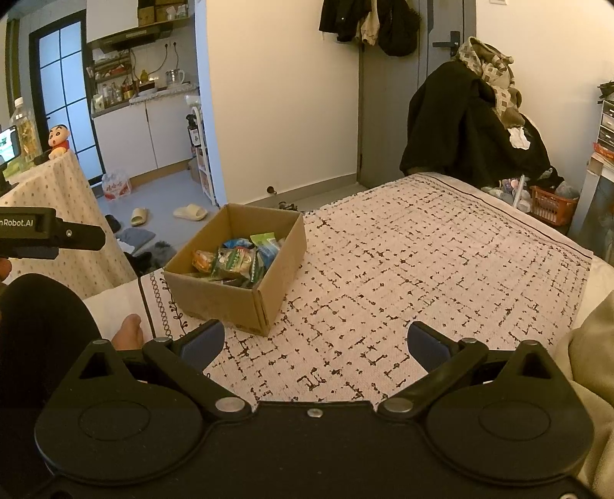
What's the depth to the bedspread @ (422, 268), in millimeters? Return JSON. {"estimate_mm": 484}
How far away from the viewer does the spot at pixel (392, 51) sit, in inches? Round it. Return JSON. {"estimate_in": 46}
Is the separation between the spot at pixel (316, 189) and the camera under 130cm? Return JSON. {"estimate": false}
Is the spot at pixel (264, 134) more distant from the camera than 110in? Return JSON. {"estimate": false}
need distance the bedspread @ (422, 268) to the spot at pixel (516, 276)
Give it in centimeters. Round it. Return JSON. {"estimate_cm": 19}
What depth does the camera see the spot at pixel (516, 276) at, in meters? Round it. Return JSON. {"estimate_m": 0.43}
